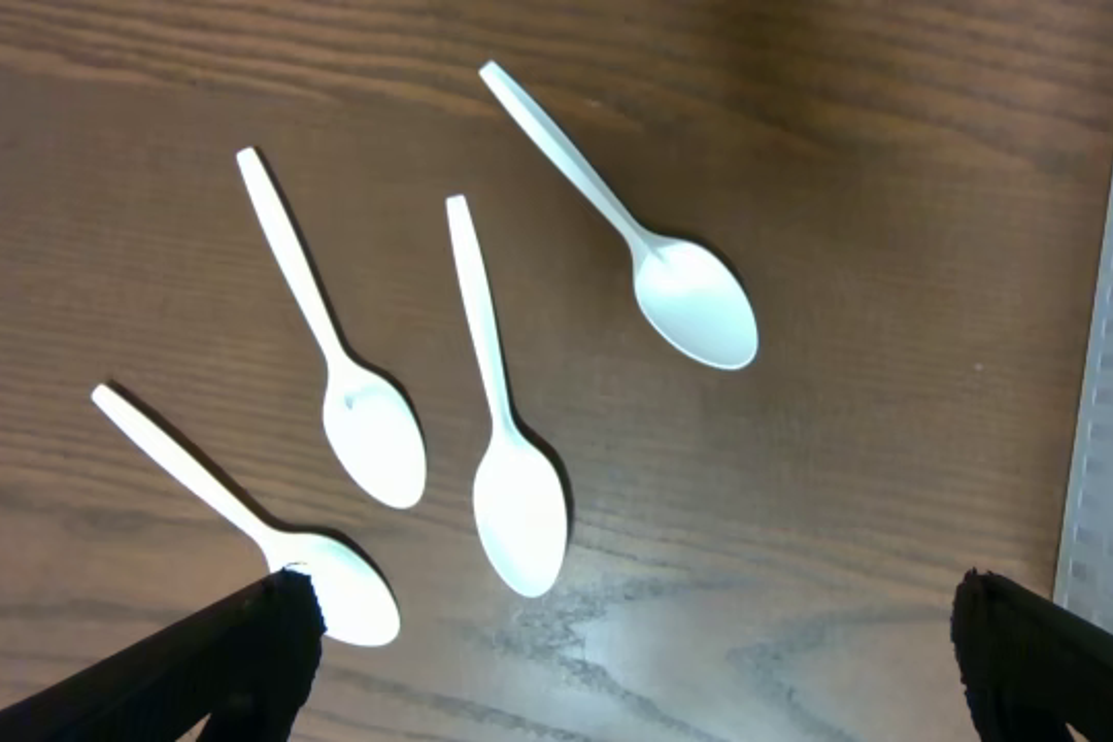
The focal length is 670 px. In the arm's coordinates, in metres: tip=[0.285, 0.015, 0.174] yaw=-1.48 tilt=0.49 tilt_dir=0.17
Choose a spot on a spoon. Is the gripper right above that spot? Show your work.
Spoon: pixel (374, 435)
Going straight down, the gripper lands at: (645, 469)
Error right in the image: about -0.114 m
Error up in the image: about 0.011 m
Image right, in the arm's axes = (cos(yaw), sin(yaw)) = (cos(-1.48), sin(-1.48)) = (0.091, -0.996)
Image up, in the arm's axes = (-sin(yaw), cos(yaw)) = (0.996, 0.091)
Move = error right * image right + error up * image up = -0.114 * (0.091, -0.996) + 0.011 * (0.996, 0.091) = (0.001, 0.115) m
New position = tip + move = (0.285, 0.015) + (0.001, 0.115) = (0.286, 0.130) m
Length of the move = sqrt(0.001^2 + 0.115^2) = 0.115 m
Lined up (within 0.02 m)? 0.115 >= 0.02, so no
